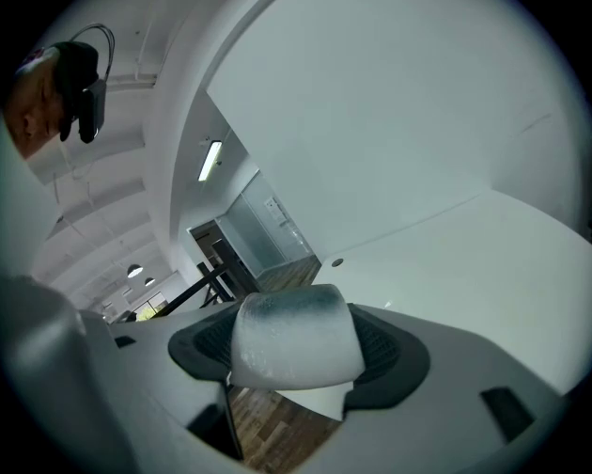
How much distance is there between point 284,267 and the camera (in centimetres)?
428.4

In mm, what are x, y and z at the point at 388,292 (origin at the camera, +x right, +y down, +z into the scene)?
(246, 149, 326)

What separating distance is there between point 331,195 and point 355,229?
200mm

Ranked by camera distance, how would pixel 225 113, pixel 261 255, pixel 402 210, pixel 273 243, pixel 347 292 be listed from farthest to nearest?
pixel 261 255 > pixel 273 243 > pixel 225 113 > pixel 402 210 > pixel 347 292

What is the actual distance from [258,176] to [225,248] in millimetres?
2345

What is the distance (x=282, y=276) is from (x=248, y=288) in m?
2.01

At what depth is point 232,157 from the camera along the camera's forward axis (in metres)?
3.22

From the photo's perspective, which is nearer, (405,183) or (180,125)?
(405,183)

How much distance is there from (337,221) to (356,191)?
6.65 inches

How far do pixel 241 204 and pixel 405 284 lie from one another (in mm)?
4391

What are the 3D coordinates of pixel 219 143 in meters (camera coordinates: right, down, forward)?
(-1.508, -1.848, 2.273)

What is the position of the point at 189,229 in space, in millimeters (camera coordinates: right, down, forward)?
(-3215, -231, 3655)

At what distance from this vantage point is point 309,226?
76.2cm

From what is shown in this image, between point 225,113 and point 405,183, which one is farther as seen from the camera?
point 225,113

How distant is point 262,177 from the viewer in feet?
10.86

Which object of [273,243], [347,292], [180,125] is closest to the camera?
[347,292]

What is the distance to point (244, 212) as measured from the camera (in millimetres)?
4183

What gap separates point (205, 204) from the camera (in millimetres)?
4140

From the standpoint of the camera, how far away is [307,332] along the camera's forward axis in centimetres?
6.5

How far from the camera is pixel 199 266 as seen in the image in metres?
2.58

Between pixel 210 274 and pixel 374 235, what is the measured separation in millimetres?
1681

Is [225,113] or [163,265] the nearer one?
[225,113]

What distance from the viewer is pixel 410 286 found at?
0.29 m
